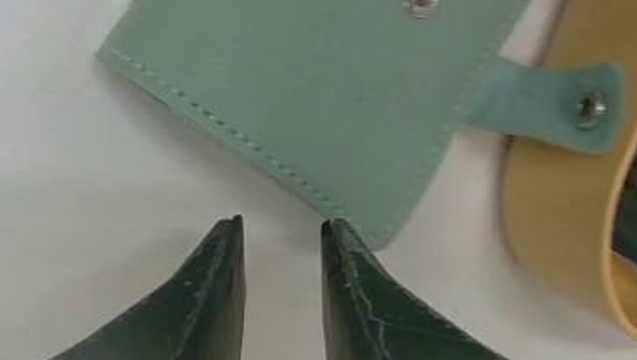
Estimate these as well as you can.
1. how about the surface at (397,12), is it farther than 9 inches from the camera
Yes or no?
no
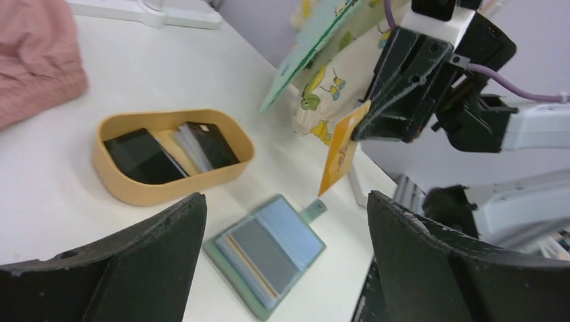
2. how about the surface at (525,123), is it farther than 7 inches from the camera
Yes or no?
yes
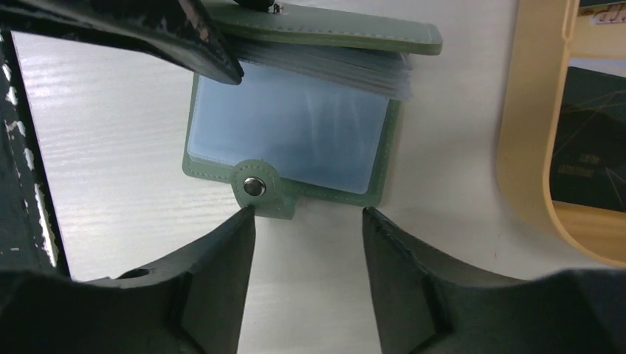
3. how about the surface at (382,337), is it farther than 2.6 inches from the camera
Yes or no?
yes
